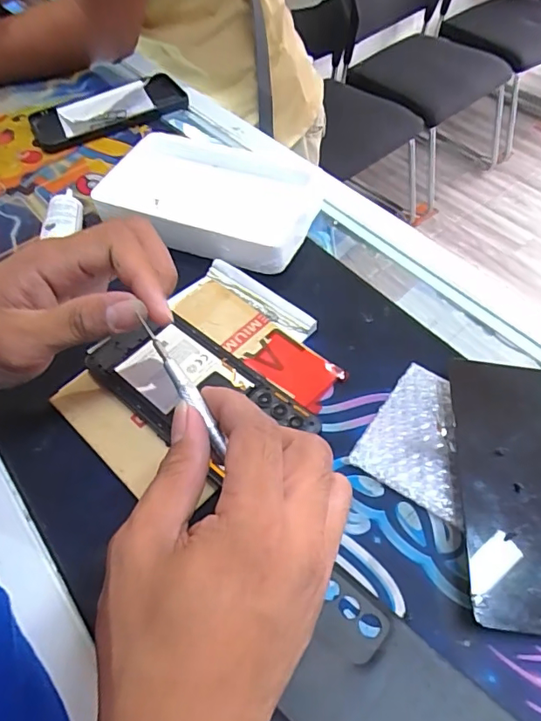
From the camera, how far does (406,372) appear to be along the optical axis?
36.4 cm

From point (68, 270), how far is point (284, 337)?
0.176 meters

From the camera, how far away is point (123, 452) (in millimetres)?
341

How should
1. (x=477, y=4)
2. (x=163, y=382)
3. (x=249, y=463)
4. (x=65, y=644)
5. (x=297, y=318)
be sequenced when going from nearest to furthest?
(x=249, y=463) → (x=65, y=644) → (x=163, y=382) → (x=297, y=318) → (x=477, y=4)

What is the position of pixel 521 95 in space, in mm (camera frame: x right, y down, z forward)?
(975, -1030, 1998)

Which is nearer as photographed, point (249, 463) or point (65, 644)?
point (249, 463)

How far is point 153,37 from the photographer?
0.718 meters

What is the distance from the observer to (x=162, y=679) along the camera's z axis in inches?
6.62

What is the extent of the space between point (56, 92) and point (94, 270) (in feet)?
1.586

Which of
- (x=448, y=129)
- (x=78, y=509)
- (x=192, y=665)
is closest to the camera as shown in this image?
(x=192, y=665)

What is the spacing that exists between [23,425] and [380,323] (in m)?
0.275

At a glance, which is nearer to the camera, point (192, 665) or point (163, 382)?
point (192, 665)

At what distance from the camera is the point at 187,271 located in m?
0.452

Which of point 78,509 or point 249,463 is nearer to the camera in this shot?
point 249,463

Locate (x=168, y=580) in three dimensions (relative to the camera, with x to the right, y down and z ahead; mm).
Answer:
(-35, 76, 178)

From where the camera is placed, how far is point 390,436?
33.5 centimetres

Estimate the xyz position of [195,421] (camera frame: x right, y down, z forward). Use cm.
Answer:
(-3.5, 2.8, 23.8)

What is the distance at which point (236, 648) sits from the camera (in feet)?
0.569

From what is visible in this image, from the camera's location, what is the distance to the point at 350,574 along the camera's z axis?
29.2 centimetres

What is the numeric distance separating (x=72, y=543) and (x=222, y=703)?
0.571 ft

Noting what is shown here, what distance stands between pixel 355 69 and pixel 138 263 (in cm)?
186.5

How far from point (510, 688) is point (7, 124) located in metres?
0.695

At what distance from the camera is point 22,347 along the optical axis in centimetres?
25.9
